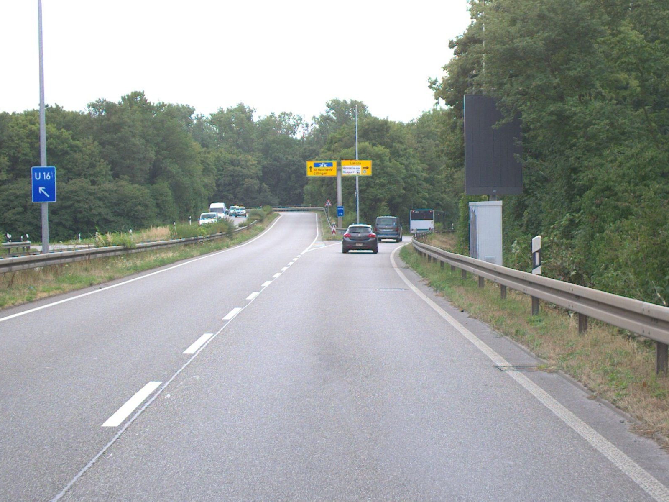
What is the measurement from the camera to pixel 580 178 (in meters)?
38.0

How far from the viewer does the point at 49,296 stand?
27357mm

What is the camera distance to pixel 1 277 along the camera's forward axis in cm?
2897

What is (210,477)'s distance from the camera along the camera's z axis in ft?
27.7

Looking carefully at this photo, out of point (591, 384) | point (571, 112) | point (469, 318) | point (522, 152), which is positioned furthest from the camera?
point (522, 152)

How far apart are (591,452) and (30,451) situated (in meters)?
3.68

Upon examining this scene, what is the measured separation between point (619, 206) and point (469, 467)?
24.3 m

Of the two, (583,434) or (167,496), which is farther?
(583,434)

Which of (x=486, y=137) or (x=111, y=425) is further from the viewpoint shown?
(x=486, y=137)

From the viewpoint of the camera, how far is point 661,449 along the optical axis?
9642 mm

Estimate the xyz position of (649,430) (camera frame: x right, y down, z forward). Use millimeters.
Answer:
(2293, 1297, 10432)

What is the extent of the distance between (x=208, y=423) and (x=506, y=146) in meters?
32.5

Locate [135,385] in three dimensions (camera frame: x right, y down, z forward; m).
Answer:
(-1.82, 1.22, 13.10)

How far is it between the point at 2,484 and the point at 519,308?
48.1 ft

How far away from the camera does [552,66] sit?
39.8m

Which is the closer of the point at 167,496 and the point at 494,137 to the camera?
the point at 167,496

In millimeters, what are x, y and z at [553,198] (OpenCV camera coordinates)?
(7185, -1698, 46984)

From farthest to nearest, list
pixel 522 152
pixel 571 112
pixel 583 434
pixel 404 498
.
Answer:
1. pixel 522 152
2. pixel 571 112
3. pixel 583 434
4. pixel 404 498

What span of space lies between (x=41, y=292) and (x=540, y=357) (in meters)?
14.2

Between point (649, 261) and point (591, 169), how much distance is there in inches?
469

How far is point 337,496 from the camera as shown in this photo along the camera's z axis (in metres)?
7.96

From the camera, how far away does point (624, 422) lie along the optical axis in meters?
10.9

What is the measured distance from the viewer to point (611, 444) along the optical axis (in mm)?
9783
